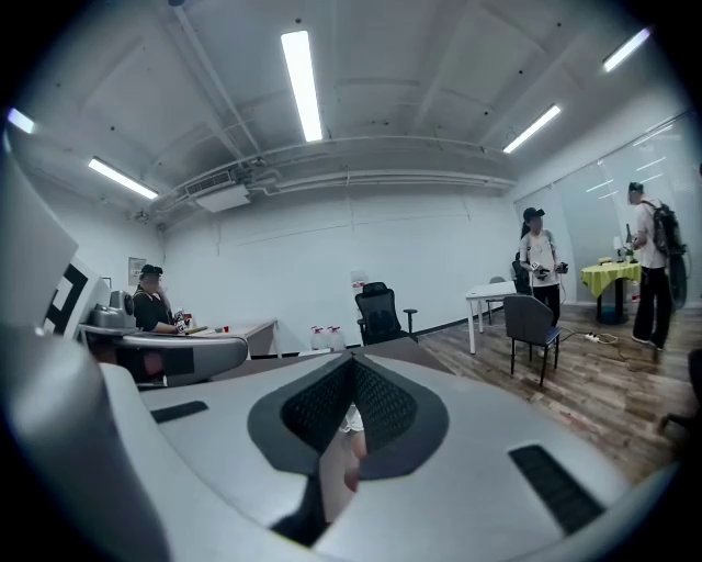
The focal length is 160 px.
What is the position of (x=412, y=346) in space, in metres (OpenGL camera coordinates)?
(0.324, -0.380, -0.830)

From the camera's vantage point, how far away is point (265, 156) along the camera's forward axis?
236.3 cm

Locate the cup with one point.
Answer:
(349, 418)

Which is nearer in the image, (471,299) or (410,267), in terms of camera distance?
(471,299)

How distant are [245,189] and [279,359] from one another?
2873 mm

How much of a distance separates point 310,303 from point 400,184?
294.7cm

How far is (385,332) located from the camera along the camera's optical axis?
2.10 meters

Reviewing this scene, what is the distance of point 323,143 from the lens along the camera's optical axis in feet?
7.85

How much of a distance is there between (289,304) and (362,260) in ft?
5.06

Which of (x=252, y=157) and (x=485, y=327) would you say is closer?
(x=252, y=157)

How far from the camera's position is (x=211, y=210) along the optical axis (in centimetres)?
264.7

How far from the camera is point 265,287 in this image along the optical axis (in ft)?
9.42

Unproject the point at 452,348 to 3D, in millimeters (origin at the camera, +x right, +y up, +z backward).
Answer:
(1456, -1060, -2108)

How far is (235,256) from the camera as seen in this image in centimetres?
290.4

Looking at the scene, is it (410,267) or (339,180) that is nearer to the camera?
(339,180)

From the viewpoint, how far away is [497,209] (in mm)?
3128

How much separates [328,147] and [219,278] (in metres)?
3.29

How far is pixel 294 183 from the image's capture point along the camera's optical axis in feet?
8.00
